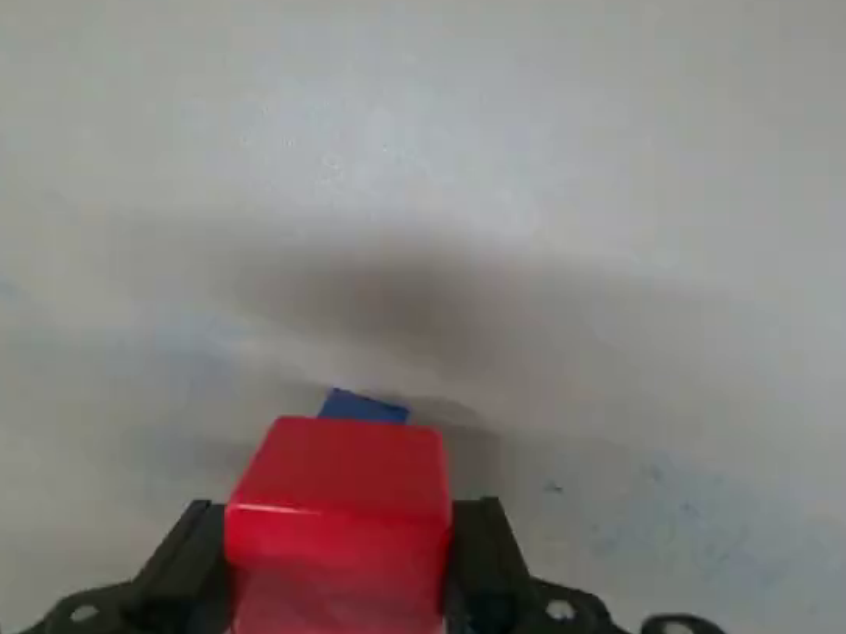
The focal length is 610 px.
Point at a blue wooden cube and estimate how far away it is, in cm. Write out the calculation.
Position in the image: (363, 405)
Endpoints: (322, 402), (408, 408)
Apparent size = √((408 − 322)² + (408 − 402)²) = 86 px
Real size ≈ 3.2 cm
Distance = focal length × real size ÷ apparent size = 610 × 3.2 ÷ 86 = 22.7 cm
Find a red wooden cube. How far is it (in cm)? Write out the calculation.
Position in the image: (337, 553)
Endpoints: (224, 543), (444, 565)
Apparent size = √((444 − 224)² + (565 − 543)²) = 221 px
Real size ≈ 4.4 cm
Distance = focal length × real size ÷ apparent size = 610 × 4.4 ÷ 221 = 12.1 cm
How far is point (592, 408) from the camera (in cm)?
22.9
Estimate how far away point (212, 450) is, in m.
0.239
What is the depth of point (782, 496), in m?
0.231
